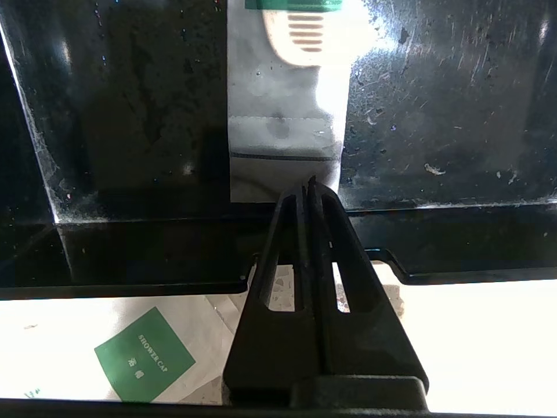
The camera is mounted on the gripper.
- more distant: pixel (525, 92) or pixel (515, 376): pixel (515, 376)
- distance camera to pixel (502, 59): 12.7 cm
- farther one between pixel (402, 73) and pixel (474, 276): pixel (402, 73)
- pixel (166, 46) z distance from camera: 12.5 cm
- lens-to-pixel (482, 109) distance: 13.2 cm
